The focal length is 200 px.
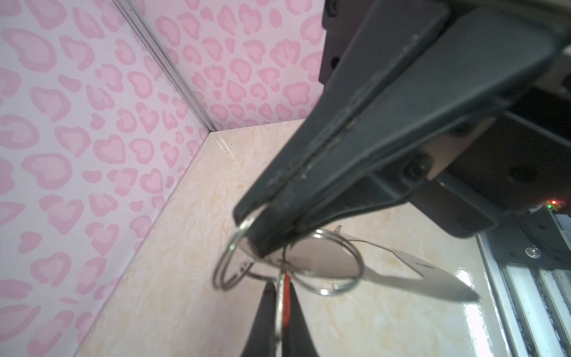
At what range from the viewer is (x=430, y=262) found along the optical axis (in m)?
0.299

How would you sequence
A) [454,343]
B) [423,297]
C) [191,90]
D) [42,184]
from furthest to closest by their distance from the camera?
[191,90] → [42,184] → [423,297] → [454,343]

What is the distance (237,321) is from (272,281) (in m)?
0.085

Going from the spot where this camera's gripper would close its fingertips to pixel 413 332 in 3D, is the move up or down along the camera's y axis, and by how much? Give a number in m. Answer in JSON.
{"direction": "down", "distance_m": 0.138}

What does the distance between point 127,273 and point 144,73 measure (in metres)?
0.517

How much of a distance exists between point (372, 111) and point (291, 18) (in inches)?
22.07

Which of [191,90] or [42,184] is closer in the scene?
[42,184]

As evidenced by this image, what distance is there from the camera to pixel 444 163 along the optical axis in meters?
0.070

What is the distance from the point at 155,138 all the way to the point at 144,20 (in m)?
0.301

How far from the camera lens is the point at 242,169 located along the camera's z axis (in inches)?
22.82

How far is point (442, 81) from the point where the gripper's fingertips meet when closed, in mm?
95

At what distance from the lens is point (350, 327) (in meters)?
0.287

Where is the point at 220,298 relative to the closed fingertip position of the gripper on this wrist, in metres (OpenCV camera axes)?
(-0.107, 0.162, 0.286)

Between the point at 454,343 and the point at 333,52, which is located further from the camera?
the point at 454,343

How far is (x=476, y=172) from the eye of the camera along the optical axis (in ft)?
0.244

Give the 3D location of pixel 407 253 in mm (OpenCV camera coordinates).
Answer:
(206, 111, 316)

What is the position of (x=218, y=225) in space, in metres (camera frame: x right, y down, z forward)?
(-0.144, 0.107, 0.487)

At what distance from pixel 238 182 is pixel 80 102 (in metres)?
0.397

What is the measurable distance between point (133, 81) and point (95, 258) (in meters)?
0.443

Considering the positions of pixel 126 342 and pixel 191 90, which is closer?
pixel 126 342

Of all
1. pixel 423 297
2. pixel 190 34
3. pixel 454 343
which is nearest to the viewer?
pixel 454 343

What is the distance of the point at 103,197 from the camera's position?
49.5 centimetres

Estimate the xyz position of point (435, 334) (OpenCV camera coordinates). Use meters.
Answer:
(0.202, 0.186, 0.255)

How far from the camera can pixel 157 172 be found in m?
0.620

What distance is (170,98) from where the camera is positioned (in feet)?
2.171

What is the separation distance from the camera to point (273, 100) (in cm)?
67.0

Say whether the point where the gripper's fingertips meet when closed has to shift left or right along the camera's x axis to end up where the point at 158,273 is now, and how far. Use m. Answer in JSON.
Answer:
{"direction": "left", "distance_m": 0.277}
